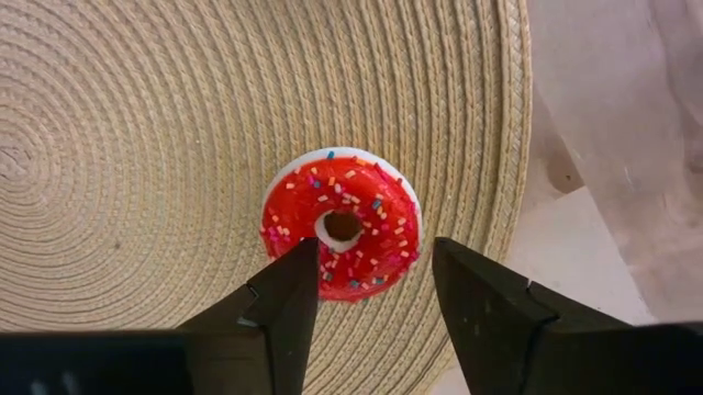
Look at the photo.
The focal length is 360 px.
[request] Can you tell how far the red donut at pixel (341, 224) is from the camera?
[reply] 11.3 centimeters
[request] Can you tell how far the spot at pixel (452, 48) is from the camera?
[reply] 10.4 centimeters
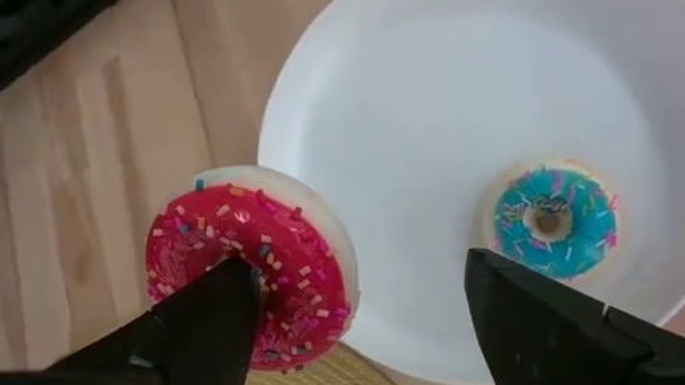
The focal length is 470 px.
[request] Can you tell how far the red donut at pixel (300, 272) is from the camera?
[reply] 9.4 centimeters
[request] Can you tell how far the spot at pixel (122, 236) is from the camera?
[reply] 29.8 centimeters
